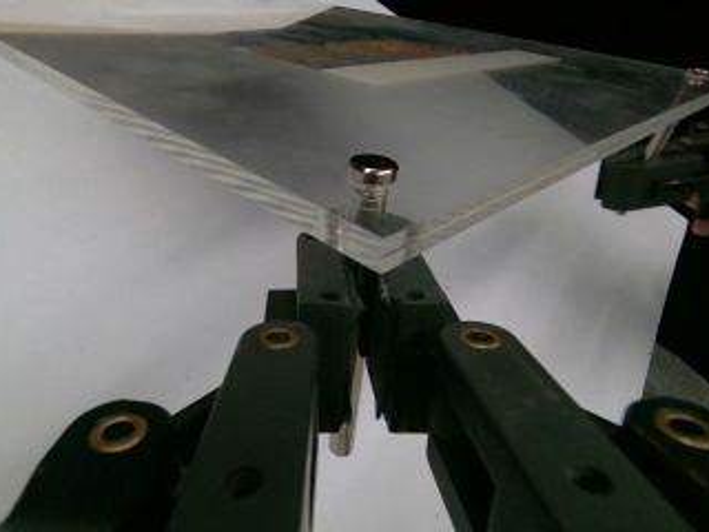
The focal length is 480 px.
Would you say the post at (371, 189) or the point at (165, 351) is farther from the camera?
The point at (165, 351) is farther.
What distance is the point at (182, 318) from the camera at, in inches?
I'd say 7.8 in.
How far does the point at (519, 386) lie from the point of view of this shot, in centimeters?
Roughly 6.5 cm.
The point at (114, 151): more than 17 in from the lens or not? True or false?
false
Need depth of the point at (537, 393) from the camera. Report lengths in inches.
The point at (537, 393) sits about 2.5 in away.
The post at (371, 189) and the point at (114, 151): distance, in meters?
That's roughly 0.206 m.
